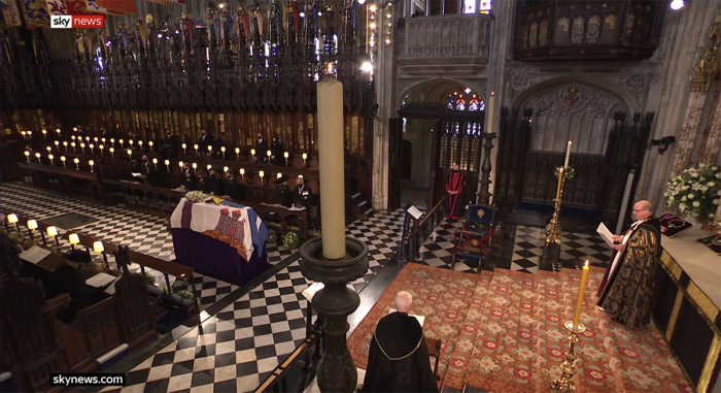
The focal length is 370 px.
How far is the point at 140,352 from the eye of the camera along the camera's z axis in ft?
17.5

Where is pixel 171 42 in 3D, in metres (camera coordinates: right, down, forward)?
(-7.57, -6.15, 14.66)

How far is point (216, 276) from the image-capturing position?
24.7ft

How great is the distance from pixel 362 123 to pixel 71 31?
698 inches

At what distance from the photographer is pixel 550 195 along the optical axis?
1057 centimetres

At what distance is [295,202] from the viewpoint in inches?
378

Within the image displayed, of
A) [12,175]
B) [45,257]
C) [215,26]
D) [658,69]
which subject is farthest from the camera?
[12,175]

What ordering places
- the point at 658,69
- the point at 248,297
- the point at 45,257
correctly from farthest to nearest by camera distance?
the point at 658,69
the point at 248,297
the point at 45,257

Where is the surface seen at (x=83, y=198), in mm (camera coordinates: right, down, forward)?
(-9782, 73, 12945)

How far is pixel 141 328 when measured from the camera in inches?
215

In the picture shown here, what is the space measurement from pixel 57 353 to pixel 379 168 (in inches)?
350

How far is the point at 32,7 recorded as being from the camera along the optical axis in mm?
11656

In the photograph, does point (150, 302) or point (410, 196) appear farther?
point (410, 196)

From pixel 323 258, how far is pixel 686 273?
4.68 meters

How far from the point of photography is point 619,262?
15.7ft

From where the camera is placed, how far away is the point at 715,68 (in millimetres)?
6609

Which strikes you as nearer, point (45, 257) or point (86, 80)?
point (45, 257)

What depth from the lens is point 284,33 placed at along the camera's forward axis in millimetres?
12148

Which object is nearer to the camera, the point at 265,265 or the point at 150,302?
the point at 150,302

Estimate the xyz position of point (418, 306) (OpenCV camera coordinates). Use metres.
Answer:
(0.95, 1.80, 5.97)

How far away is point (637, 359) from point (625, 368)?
283mm

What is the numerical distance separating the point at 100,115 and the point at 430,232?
17538 mm

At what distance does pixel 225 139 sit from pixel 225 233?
335 inches
